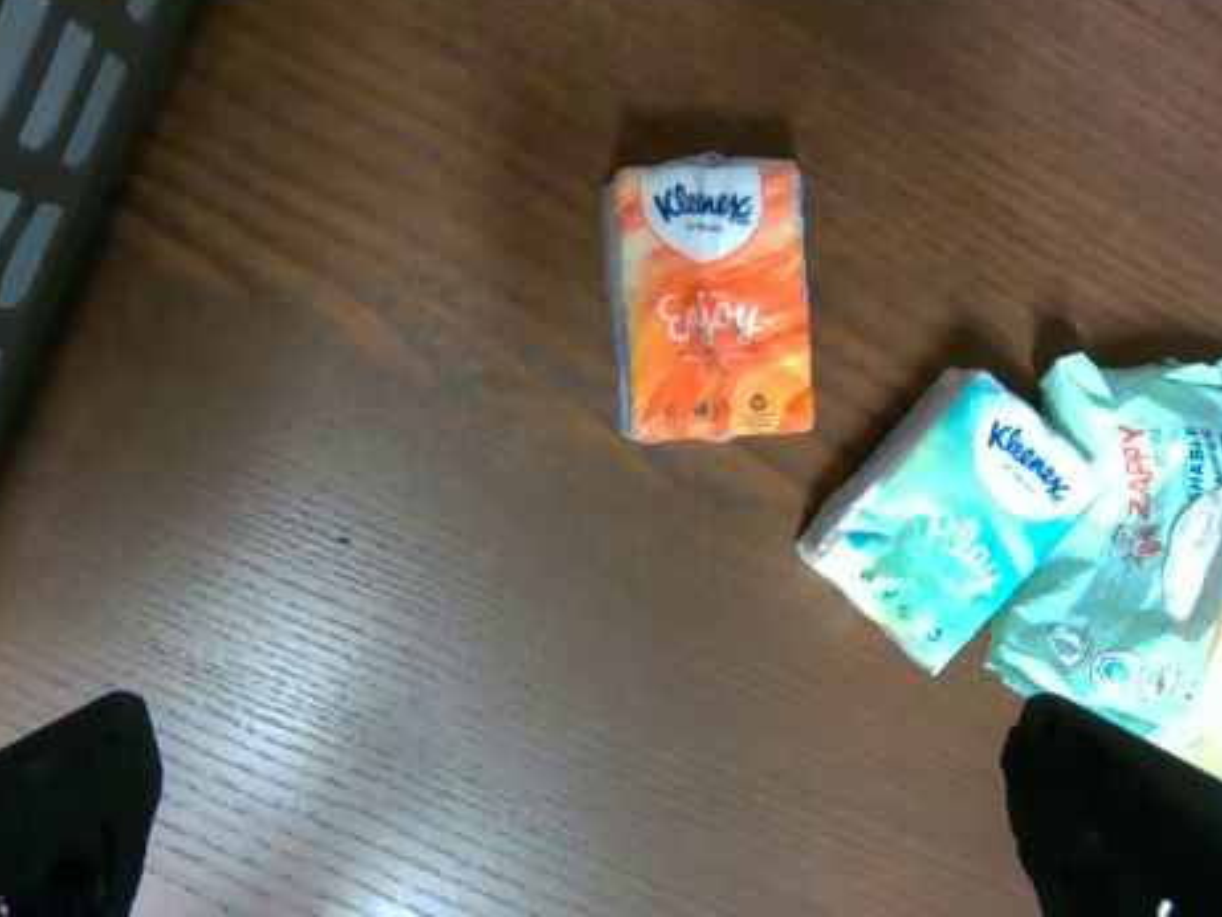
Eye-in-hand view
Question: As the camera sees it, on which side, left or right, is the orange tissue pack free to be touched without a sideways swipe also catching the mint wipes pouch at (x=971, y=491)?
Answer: left

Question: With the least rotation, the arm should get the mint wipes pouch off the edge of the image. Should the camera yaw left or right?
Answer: left

